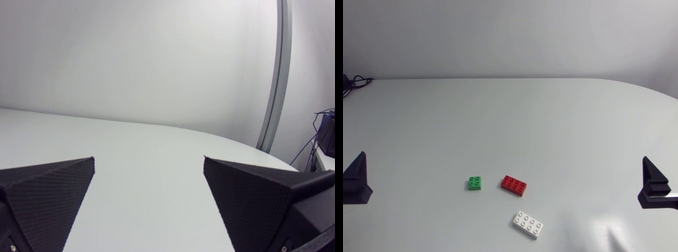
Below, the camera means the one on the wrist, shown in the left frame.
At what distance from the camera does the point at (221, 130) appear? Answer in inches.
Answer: Roughly 35.2 in from the viewpoint.
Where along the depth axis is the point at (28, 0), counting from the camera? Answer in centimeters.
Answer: Approximately 50.8 cm.
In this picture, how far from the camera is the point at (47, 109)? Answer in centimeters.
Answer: Maybe 72.4 cm.
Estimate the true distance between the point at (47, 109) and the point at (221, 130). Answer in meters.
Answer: Looks like 0.874 m.
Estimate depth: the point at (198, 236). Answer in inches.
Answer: 10.2 in from the camera.
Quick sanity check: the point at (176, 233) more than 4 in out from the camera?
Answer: Yes.
